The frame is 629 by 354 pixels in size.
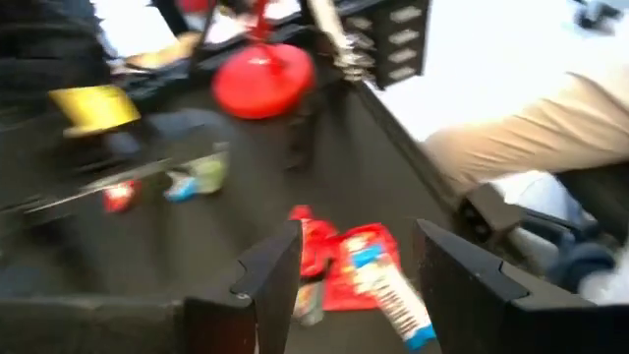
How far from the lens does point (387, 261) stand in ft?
0.99

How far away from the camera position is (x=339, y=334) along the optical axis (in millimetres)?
284

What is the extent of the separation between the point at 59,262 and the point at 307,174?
0.32 metres

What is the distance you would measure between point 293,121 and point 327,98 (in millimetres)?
67

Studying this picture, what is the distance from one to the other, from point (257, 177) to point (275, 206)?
5.2cm

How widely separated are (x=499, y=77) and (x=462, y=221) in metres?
1.45

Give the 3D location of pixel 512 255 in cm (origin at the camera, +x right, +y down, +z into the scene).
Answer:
(17.1, 6.6, 27.7)

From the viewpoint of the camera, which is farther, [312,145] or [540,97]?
[540,97]

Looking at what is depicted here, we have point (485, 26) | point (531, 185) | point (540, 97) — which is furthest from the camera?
point (485, 26)

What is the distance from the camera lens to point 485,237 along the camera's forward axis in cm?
28.5

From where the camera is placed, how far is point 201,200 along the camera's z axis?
39.7 cm

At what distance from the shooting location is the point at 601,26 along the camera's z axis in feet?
5.01

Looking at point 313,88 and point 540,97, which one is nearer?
point 313,88

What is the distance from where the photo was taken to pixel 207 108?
0.49 m

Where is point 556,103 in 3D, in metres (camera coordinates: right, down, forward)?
(0.404, -0.129, 0.531)

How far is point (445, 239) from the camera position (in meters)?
0.09

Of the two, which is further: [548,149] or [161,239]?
[548,149]

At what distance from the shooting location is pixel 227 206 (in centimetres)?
38.3

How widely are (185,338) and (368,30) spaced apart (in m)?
0.63

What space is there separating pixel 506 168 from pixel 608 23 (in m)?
1.58

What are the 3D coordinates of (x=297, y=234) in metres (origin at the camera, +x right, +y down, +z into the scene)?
(-0.006, 0.016, 0.091)

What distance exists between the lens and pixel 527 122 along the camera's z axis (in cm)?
55.1

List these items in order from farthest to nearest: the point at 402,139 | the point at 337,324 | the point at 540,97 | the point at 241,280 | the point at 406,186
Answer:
the point at 540,97 > the point at 402,139 > the point at 406,186 > the point at 337,324 > the point at 241,280
